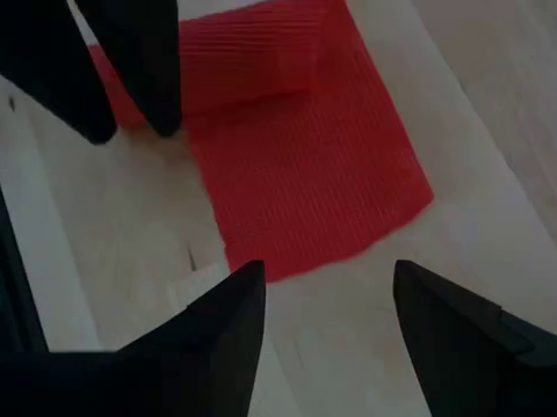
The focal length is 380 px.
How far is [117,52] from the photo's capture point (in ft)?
0.36

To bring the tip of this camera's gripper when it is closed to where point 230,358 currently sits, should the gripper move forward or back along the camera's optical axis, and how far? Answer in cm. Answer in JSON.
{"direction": "back", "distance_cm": 3.9}

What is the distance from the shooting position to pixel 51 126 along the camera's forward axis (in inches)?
8.88

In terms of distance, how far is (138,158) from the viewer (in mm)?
208

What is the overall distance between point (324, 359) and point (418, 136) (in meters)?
0.11

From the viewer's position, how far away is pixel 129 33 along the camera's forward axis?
10.6 centimetres

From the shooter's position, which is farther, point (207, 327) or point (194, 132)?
point (194, 132)

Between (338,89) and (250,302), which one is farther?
(338,89)

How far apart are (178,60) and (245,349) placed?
0.09 meters

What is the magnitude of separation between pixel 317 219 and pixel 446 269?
0.200ft

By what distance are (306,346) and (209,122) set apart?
122mm

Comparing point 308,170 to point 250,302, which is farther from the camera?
point 308,170

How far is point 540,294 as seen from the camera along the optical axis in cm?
14.9

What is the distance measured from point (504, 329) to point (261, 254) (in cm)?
12.8

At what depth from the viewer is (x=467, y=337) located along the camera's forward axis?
67 mm

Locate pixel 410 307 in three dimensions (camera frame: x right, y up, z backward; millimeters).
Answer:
(33, -25, -92)

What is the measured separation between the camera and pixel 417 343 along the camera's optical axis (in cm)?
8.8

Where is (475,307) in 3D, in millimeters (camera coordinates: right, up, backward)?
(39, -20, -72)

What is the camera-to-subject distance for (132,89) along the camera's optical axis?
0.12 metres

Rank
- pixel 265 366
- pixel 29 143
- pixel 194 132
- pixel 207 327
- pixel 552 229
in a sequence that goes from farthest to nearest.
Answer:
pixel 29 143 → pixel 194 132 → pixel 265 366 → pixel 552 229 → pixel 207 327

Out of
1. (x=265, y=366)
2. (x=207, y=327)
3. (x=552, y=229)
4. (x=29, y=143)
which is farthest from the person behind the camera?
(x=29, y=143)

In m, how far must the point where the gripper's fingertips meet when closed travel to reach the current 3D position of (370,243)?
0.07

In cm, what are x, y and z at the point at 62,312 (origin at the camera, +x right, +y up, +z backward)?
(-11.7, -5.6, -20.9)

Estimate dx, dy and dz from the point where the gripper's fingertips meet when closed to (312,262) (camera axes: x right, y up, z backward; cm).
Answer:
(0.1, -0.6, -6.7)

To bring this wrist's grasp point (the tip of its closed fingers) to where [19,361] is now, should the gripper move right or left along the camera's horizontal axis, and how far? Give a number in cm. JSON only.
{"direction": "left", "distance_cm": 4.0}

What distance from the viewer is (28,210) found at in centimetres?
22.3

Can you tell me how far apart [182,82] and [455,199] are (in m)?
0.13
